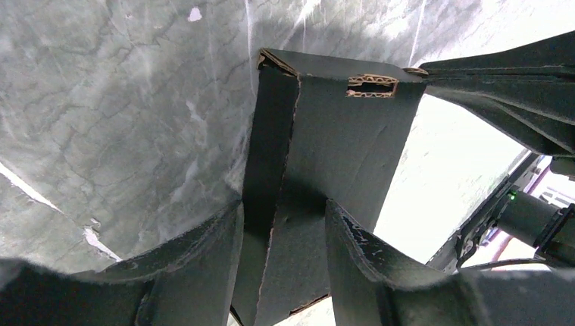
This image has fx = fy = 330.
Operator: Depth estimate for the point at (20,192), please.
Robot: about 9.6 cm
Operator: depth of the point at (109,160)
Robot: about 10.7 cm
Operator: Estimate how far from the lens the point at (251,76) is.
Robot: about 12.6 cm
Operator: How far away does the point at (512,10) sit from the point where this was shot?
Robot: about 23.3 cm
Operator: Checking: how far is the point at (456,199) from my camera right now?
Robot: about 35.0 cm
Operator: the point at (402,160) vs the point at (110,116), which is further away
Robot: the point at (402,160)
